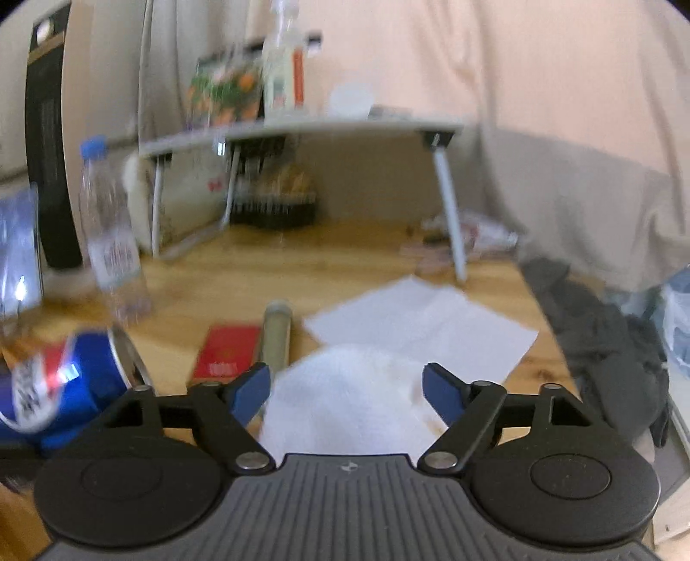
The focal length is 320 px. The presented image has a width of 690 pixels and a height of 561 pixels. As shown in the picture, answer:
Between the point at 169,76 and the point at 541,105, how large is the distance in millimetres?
795

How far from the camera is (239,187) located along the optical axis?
620 mm

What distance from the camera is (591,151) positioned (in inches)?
17.15

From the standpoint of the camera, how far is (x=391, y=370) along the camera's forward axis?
10.00 inches

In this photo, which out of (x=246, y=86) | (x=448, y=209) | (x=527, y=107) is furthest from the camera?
(x=527, y=107)

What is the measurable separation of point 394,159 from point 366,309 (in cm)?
35.1

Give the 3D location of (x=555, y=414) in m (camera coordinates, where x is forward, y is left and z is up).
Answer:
(0.075, -0.061, -0.035)

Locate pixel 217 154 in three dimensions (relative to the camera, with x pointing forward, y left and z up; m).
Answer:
(0.644, 0.299, 0.323)

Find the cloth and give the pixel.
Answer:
(345, 401)

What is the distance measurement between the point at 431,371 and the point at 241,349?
0.581 feet

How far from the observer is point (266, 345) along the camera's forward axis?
25.9cm

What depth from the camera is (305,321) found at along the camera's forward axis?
32.9cm

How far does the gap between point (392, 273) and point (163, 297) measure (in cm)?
31.6

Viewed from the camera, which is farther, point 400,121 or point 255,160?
point 255,160

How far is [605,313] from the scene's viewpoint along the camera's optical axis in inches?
15.54

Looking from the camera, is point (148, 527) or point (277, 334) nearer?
point (148, 527)

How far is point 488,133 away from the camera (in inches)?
19.05

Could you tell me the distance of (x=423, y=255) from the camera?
0.482 meters
